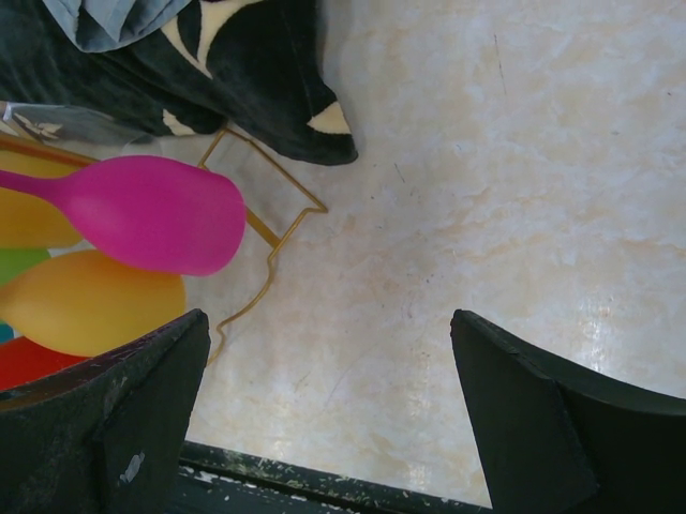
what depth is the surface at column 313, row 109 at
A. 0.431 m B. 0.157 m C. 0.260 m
A

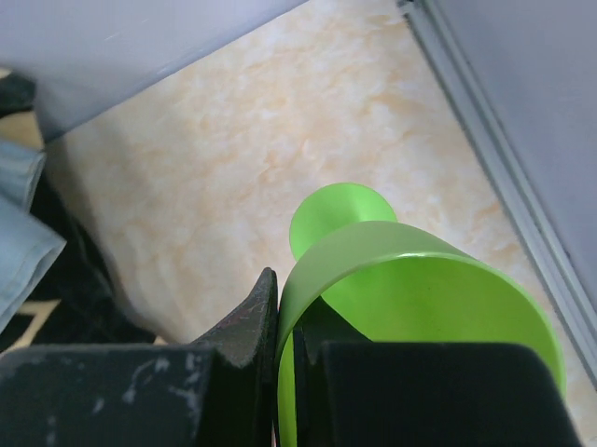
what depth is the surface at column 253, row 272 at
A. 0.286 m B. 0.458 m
B

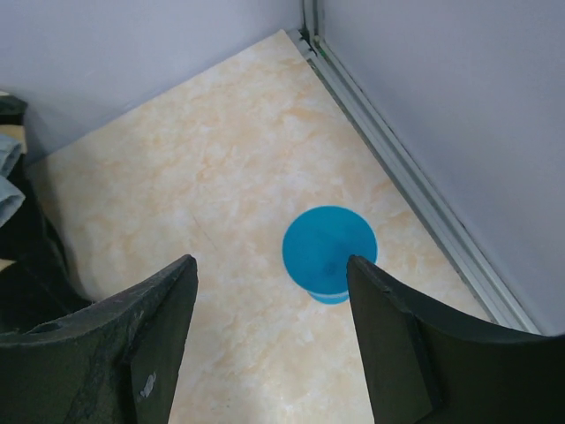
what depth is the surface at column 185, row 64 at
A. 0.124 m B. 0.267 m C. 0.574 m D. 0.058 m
C

